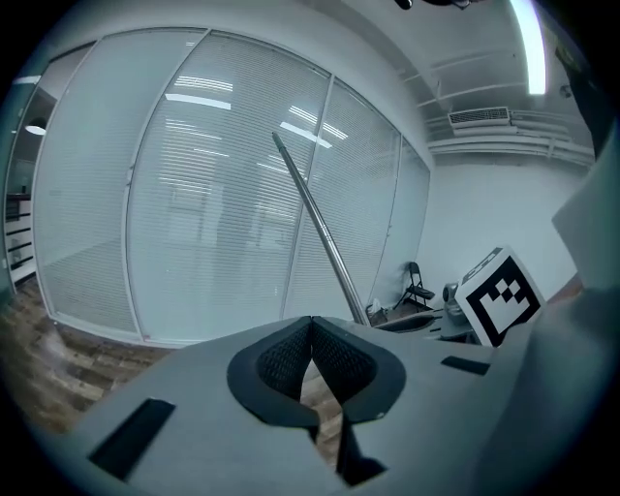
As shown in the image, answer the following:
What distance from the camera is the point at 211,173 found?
2.162ft

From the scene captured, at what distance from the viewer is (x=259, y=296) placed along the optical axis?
3.103ft

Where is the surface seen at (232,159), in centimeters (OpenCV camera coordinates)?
(-42.9, -49.2, 69.4)

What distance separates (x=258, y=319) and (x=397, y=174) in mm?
1981

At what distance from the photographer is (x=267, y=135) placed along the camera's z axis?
2.452ft

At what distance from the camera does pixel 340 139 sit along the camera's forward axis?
3.248 ft

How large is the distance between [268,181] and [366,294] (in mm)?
1480

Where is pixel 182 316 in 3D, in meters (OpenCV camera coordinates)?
(-0.807, 0.440, 0.707)

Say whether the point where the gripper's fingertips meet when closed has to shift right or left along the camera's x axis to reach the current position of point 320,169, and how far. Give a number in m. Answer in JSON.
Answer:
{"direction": "right", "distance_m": 0.064}

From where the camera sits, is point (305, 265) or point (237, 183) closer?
point (237, 183)

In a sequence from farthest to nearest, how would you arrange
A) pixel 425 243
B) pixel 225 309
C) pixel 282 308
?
pixel 425 243, pixel 282 308, pixel 225 309

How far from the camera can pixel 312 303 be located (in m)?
1.185

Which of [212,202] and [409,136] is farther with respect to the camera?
[409,136]

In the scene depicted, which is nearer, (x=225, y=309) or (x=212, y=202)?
(x=212, y=202)

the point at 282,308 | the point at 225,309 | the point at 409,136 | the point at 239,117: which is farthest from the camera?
the point at 409,136

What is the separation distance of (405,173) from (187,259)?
7.387ft

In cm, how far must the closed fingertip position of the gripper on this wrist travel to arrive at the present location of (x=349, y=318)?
162.2

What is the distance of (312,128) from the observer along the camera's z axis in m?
0.866

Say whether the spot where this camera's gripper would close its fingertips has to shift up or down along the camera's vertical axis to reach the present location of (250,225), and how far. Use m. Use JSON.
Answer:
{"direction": "up", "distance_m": 0.183}

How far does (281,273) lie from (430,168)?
284.1 cm

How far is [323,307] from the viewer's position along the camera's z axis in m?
1.259

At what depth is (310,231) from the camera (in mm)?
1027

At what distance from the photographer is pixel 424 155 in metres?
1.727

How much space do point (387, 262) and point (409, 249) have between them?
22.65 inches

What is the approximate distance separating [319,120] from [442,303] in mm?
2843

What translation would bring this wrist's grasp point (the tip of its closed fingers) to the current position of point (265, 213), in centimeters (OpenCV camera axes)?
(-27.4, -25.7, 74.6)

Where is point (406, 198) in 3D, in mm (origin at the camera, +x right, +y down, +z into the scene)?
(1207, -616, 1597)
